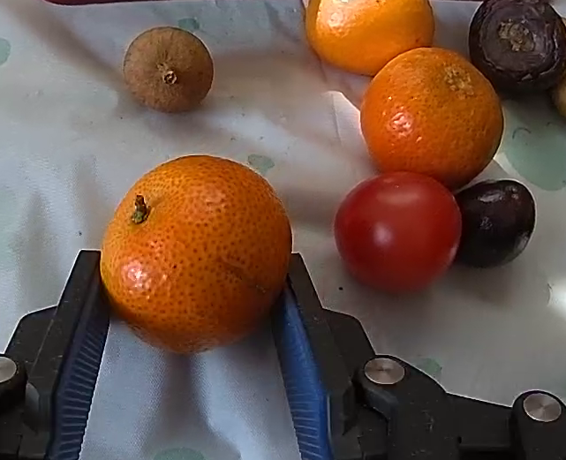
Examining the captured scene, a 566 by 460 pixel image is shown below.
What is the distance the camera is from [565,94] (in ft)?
0.59

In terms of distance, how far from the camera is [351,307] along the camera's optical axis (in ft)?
0.46

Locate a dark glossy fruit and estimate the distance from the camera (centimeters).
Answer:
(496,223), 13.7 centimeters

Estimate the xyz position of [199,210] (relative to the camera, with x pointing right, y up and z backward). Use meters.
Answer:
(-0.016, 0.004, -0.104)

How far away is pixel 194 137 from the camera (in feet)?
0.49

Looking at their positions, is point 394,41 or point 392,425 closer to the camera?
point 392,425

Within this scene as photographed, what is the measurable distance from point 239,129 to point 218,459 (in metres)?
0.09

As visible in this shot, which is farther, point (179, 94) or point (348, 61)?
point (348, 61)

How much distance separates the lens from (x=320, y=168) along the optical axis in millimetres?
156

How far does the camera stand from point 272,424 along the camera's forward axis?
12.3cm

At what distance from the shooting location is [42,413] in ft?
0.24

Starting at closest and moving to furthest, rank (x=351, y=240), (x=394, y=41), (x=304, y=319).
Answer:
(x=304, y=319), (x=351, y=240), (x=394, y=41)

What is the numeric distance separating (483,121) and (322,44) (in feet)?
0.18

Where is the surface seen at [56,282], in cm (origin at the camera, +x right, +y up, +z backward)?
(-5.5, -1.4, -12.5)

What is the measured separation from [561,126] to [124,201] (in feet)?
0.53

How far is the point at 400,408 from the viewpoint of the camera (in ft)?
0.26

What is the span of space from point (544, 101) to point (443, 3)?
2.30 inches

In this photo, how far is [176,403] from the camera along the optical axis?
0.12 meters
